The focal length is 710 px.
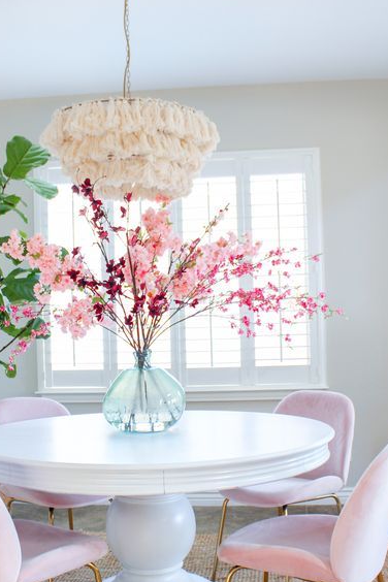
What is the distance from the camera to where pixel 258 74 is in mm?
4485

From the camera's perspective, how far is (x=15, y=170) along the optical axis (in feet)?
12.1

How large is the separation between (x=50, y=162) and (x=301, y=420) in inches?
107

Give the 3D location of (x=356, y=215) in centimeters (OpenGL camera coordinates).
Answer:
(103, 48, -461)

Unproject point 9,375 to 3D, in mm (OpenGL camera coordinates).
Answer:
(-989, -452, -3780)

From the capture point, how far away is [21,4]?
11.2 ft

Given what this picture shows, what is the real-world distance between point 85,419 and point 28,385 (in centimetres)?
183

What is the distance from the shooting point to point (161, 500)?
8.36 ft

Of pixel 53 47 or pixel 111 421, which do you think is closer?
pixel 111 421

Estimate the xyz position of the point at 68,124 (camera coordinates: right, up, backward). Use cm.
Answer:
(-43, 56, -244)

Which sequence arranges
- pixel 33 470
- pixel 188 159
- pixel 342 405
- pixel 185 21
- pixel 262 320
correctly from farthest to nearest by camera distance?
pixel 262 320 → pixel 185 21 → pixel 342 405 → pixel 188 159 → pixel 33 470

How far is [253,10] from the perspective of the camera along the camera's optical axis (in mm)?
3565

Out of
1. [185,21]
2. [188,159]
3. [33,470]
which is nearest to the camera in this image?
[33,470]

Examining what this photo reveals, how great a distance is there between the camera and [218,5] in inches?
138

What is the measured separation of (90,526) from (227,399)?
117cm

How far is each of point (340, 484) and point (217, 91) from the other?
110 inches

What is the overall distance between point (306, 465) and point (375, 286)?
2.58 meters

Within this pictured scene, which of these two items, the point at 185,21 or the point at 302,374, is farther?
the point at 302,374

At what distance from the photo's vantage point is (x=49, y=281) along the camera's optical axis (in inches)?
86.9

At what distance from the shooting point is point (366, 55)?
4236mm

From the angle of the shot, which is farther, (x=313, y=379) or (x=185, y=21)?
(x=313, y=379)

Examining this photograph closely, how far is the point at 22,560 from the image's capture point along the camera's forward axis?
2.01 meters

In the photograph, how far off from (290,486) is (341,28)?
94.5 inches
